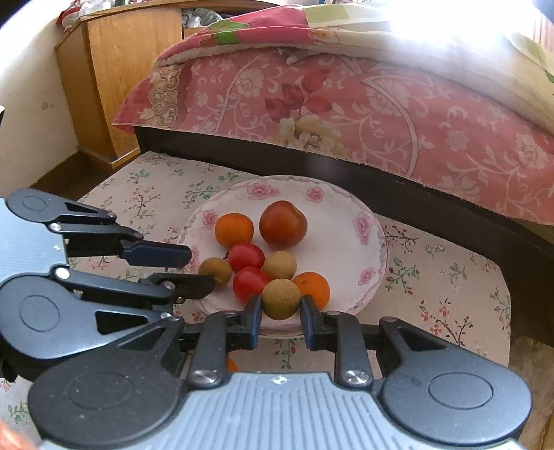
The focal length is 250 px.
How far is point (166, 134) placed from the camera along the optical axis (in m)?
0.377

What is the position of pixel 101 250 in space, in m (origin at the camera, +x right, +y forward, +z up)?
(-0.115, 0.139, -0.006)

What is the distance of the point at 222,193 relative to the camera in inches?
10.42

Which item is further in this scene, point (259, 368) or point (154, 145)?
point (154, 145)

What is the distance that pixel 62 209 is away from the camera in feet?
0.400

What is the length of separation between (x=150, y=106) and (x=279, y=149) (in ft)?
0.829

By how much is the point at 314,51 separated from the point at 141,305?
0.283 m

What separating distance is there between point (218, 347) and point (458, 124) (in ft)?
0.865

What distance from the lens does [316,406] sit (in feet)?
0.141

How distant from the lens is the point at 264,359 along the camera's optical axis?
0.178 m

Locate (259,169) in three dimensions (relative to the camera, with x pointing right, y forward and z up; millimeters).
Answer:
(-25, 330, 94)

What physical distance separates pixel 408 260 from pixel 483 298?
0.305 ft

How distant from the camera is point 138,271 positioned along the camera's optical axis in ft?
0.776

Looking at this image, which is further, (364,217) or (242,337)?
(364,217)

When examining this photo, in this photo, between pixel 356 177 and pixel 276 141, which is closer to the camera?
pixel 356 177

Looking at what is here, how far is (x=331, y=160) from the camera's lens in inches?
10.61

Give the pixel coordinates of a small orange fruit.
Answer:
(313, 289)

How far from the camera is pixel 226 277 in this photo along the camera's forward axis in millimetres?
199
